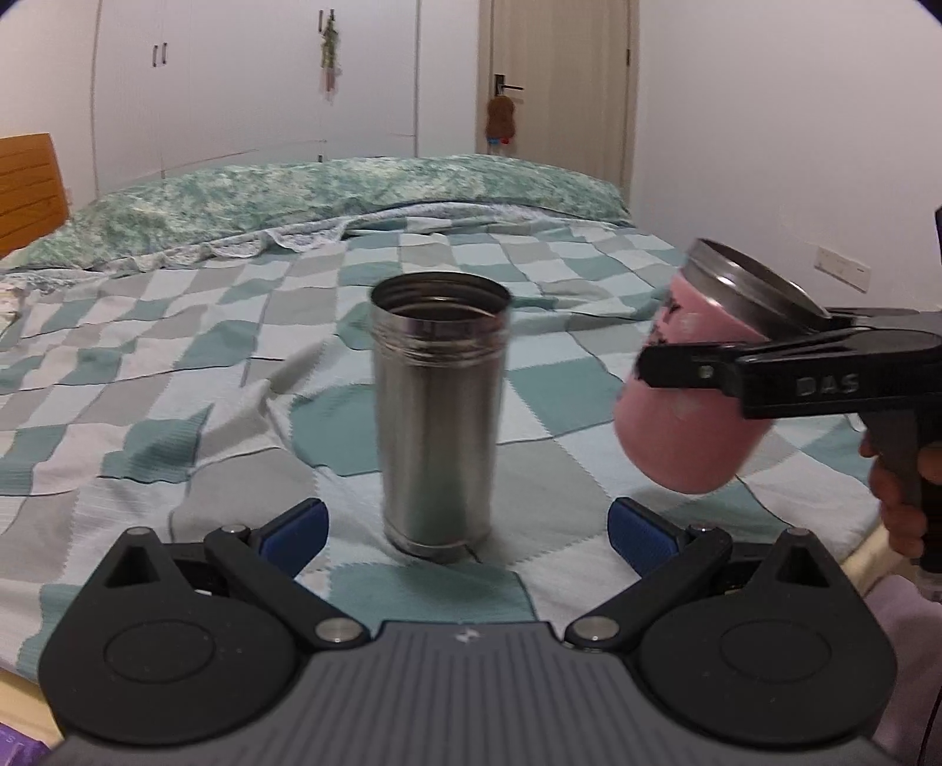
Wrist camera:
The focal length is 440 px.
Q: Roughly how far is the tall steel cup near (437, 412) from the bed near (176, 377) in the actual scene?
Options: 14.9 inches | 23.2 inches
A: 14.9 inches
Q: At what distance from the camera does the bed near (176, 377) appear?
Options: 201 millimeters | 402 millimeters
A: 402 millimeters
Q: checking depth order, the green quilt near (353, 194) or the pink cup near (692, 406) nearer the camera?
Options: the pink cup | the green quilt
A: the pink cup
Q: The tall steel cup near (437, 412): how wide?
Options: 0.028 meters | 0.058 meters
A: 0.058 meters
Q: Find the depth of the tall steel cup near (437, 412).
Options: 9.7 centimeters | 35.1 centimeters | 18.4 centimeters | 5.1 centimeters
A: 18.4 centimeters
